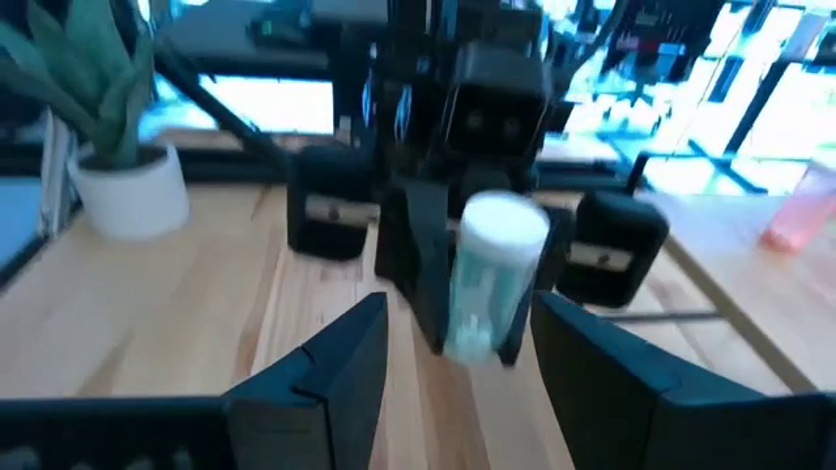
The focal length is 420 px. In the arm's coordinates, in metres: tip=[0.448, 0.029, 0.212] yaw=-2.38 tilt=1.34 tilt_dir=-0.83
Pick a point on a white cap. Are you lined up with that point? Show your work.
White cap: at (503, 229)
Where the gripper would land, going straight down: below the image
Gap right in the image ≈ 0.011 m
Gap up in the image ≈ 0.023 m
Image right, in the arm's axes = (cos(yaw), sin(yaw)) = (cos(-2.38), sin(-2.38)) = (-0.724, -0.690)
Image up, in the arm's axes = (-sin(yaw), cos(yaw)) = (0.690, -0.724)
Move = gap right * image right + gap up * image up = 0.011 * (-0.724, -0.690) + 0.023 * (0.690, -0.724) = (0.008, -0.024) m
New position = tip + move = (0.448, 0.029) + (0.008, -0.024) = (0.456, 0.005) m
Length of the move = sqrt(0.008^2 + (-0.024)^2) = 0.025 m
Lined up (within 0.02 m)? 0.025 >= 0.02, so no
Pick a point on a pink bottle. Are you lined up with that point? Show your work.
Pink bottle: at (807, 208)
Where the gripper would land, going straight down: below the image
Gap right in the image ≈ 0.238 m
Gap up in the image ≈ 0.154 m
Image right, in the arm's axes = (cos(yaw), sin(yaw)) = (cos(-2.38), sin(-2.38)) = (-0.724, -0.690)
Image up, in the arm's axes = (-sin(yaw), cos(yaw)) = (0.690, -0.724)
Move = gap right * image right + gap up * image up = 0.238 * (-0.724, -0.690) + 0.154 * (0.690, -0.724) = (-0.066, -0.276) m
New position = tip + move = (0.448, 0.029) + (-0.066, -0.276) = (0.382, -0.247) m
Length of the move = sqrt((-0.066)^2 + (-0.276)^2) = 0.284 m
Lined up (within 0.02 m)? 0.284 >= 0.02, so no
